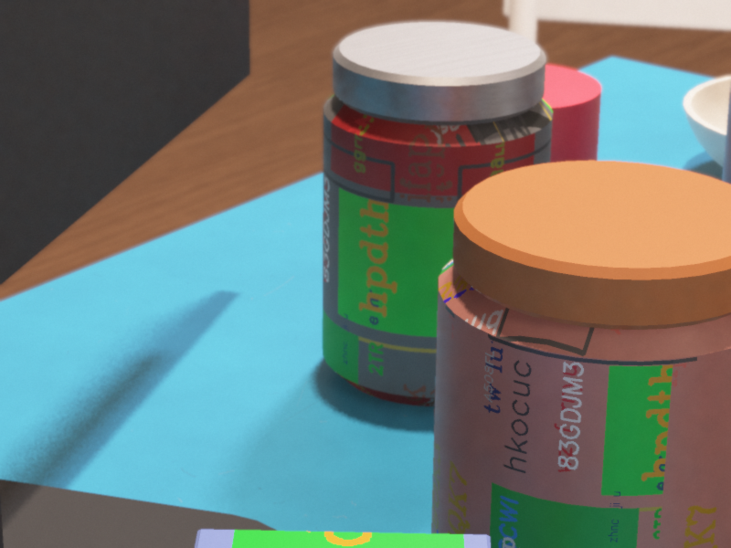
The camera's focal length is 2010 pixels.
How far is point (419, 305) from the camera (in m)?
0.619
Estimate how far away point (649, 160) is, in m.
0.863
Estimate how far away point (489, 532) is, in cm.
47.6
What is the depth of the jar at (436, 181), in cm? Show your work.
True size ≈ 12.4 cm
Endpoints: (433, 406), (439, 22)
Apparent size = √((439 - 433)² + (406 - 22)²) = 384 px
Distance from the camera = focal length · true size / apparent size = 2010 · 12.4 / 384 = 64.9 cm
